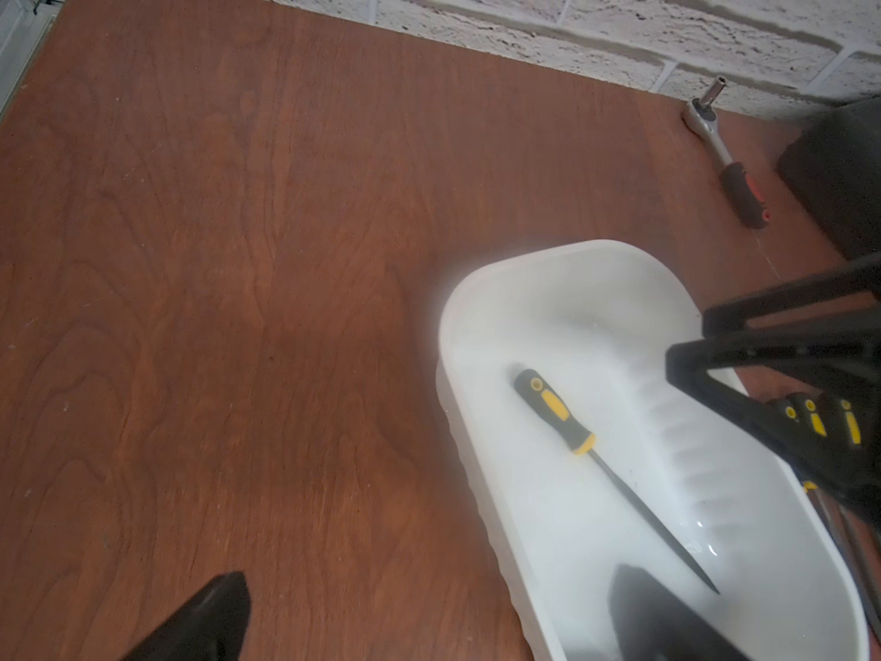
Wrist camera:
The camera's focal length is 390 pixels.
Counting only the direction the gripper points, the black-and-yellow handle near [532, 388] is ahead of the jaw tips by 0.17 metres.
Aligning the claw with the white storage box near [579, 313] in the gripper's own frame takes 0.11 metres to the right and 0.02 metres down.
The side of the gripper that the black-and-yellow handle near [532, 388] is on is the right.
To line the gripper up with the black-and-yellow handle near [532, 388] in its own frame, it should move 0.07 metres to the right and 0.05 metres down.
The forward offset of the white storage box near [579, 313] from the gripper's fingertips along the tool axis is 0.22 metres.
